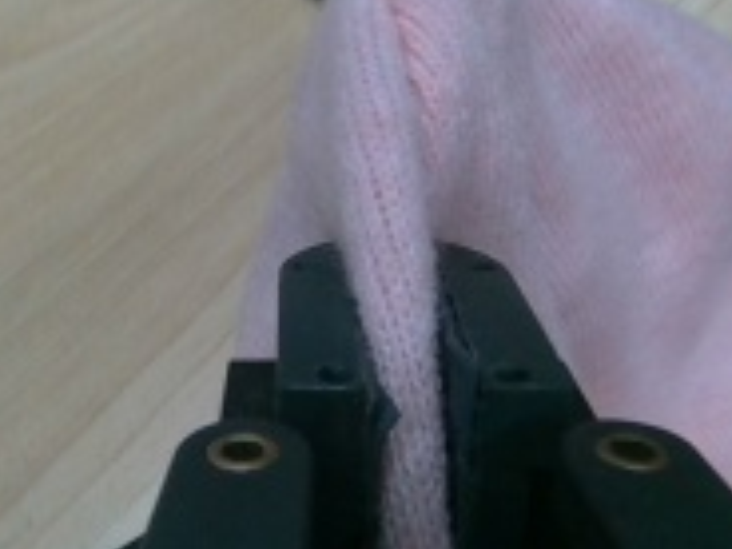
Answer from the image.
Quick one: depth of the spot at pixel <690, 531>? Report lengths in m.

0.064

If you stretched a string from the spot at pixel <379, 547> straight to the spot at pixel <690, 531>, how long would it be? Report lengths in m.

0.034

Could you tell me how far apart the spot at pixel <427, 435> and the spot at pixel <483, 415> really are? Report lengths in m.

0.011

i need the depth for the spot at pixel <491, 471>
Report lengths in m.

0.082

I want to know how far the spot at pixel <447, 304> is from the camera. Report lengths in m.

0.096

